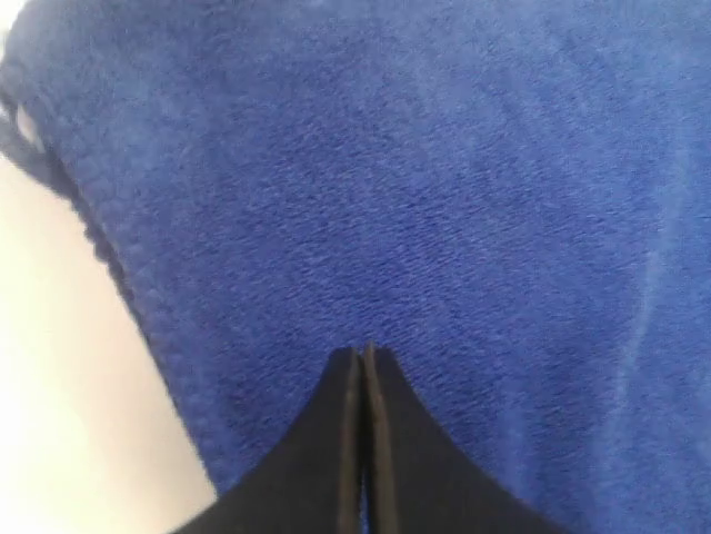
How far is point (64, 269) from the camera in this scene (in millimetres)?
133

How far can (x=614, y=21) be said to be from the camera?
7.06 inches

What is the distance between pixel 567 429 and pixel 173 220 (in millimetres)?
111

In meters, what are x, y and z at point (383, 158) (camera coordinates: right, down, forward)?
(0.008, -0.023, 0.147)

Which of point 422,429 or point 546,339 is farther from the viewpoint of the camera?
point 546,339

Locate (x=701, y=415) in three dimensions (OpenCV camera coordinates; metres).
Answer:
(0.097, 0.048, 0.155)

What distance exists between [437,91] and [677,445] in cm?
11.8

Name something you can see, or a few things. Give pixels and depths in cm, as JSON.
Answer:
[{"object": "towel", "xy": [444, 167], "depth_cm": 15.1}]

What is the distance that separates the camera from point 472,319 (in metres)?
0.141

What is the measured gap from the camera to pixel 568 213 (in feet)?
0.517

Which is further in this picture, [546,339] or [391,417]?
[546,339]

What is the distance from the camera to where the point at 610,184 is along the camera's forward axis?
6.43 inches

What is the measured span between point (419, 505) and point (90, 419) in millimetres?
94

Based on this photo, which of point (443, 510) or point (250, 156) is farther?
point (250, 156)

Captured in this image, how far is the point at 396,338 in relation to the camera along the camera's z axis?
0.439 ft

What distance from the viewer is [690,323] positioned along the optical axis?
0.527 feet

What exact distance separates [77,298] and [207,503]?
57 millimetres

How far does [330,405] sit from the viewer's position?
0.296 feet
